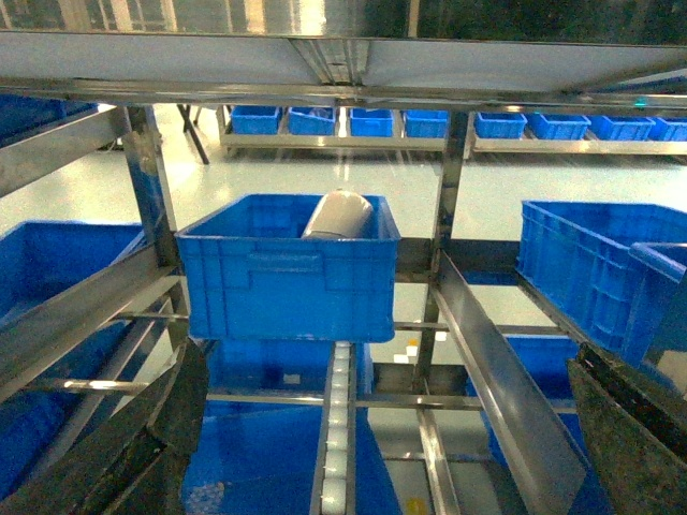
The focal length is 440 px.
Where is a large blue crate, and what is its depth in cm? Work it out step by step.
Position in the image: (263, 283)
Endpoints: (185, 266), (394, 269)
Apparent span = √((394 - 185)² + (269 - 266)²) = 209 px
Real span ≈ 29.9 cm
Distance = focal length × real span / apparent span = 440 × 29.9 / 209 = 62.9 cm
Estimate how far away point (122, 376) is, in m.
0.933
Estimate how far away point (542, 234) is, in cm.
87.6
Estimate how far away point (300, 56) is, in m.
0.236
